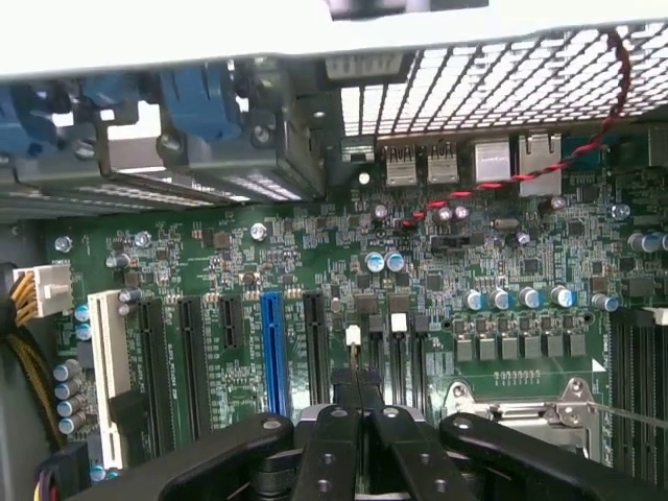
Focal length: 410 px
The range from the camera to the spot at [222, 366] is 21cm.
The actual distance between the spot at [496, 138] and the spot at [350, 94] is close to 8cm.
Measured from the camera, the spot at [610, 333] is 19cm away.
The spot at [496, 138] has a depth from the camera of 16cm.
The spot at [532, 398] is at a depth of 20cm.
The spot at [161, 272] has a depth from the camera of 21cm.
